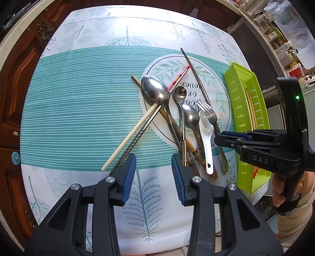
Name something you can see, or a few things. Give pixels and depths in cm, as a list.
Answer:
- twisted metal chopstick (138, 138): 17.2 cm

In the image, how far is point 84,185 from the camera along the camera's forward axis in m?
0.142

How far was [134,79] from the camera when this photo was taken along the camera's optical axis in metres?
0.192

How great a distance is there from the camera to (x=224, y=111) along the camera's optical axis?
230mm

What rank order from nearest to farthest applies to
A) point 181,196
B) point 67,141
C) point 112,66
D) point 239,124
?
1. point 181,196
2. point 67,141
3. point 112,66
4. point 239,124

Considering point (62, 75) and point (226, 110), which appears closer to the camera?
point (62, 75)

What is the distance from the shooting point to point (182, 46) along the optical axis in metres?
0.243

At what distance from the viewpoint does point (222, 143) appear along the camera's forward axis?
0.173 metres

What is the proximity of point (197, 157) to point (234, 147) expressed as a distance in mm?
66

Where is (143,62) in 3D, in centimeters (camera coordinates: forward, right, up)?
(20.7, -1.9, 11.5)

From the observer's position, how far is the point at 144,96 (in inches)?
7.57

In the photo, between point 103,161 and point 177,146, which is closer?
point 103,161

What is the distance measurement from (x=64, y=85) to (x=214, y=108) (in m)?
0.289

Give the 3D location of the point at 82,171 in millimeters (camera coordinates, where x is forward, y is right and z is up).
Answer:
(146, -106, -70)

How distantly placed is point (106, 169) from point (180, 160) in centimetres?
11.2

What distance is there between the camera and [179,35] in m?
0.252

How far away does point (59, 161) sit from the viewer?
0.138 metres

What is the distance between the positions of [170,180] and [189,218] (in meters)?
0.095
